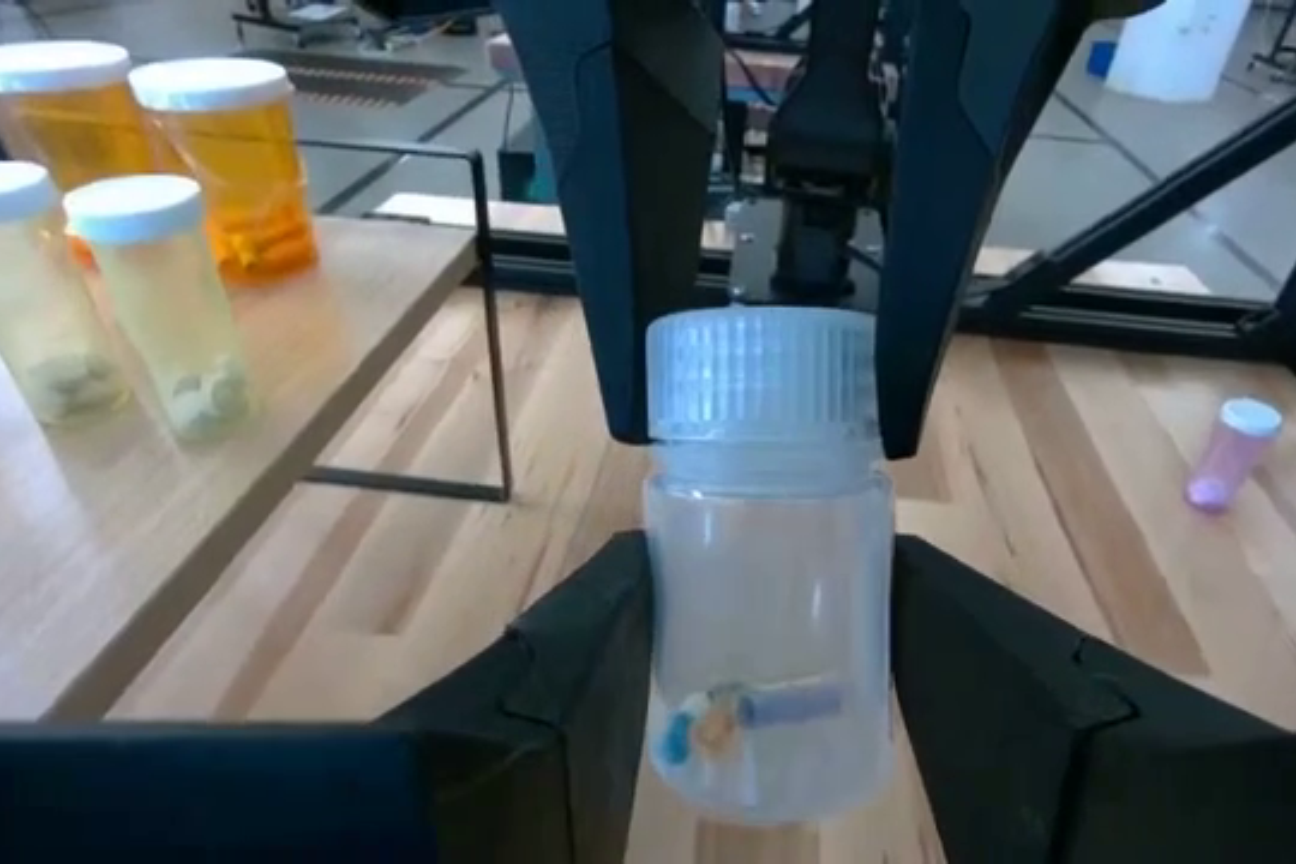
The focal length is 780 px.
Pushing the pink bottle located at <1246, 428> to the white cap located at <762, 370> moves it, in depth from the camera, closer
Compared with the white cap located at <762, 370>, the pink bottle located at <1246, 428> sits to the right in the photo.
